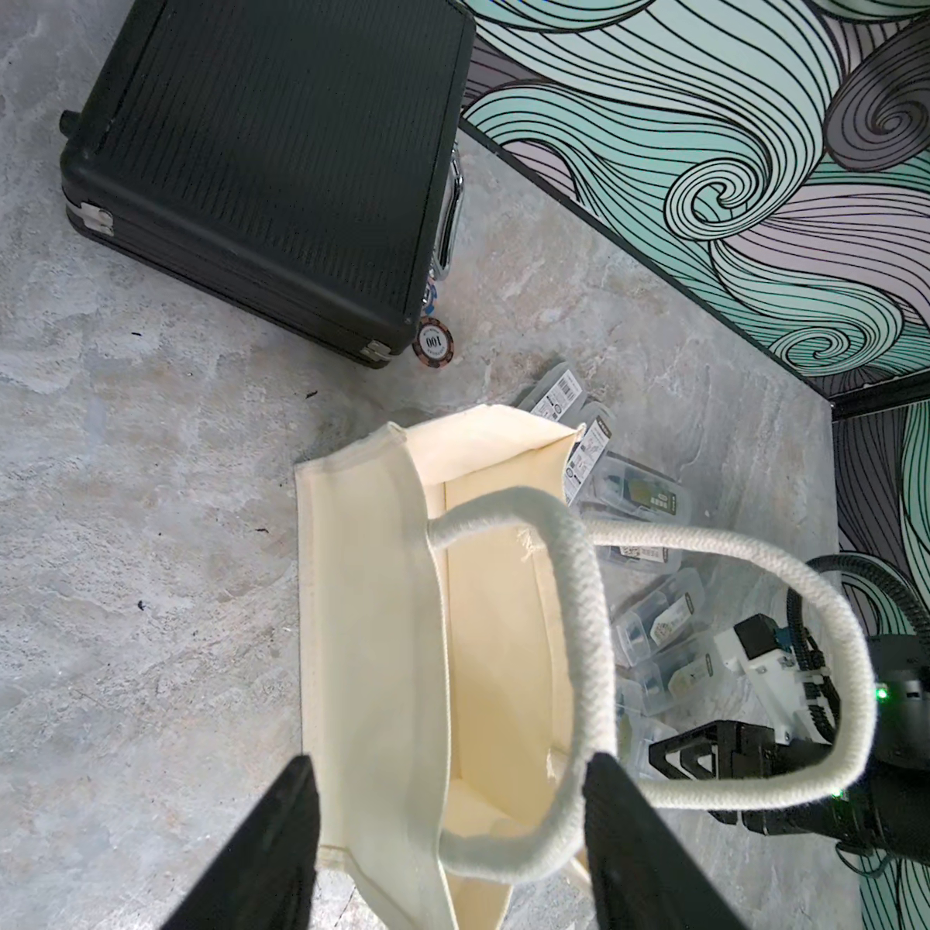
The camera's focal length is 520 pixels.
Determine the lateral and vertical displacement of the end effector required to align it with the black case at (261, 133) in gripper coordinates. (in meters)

left: 0.119, then up: 0.119

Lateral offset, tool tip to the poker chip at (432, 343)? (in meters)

left: 0.015

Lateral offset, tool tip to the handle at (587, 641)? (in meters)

right: 0.036

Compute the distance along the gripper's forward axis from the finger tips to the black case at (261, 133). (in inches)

12.7

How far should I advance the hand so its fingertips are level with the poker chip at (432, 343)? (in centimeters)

37.5

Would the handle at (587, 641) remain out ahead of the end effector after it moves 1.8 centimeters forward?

Yes

